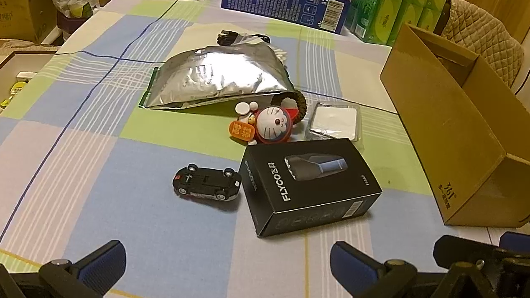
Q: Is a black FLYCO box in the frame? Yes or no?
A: yes
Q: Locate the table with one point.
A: (195, 271)
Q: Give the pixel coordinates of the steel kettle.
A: not in the image
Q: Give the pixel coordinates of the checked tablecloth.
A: (78, 171)
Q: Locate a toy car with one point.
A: (207, 182)
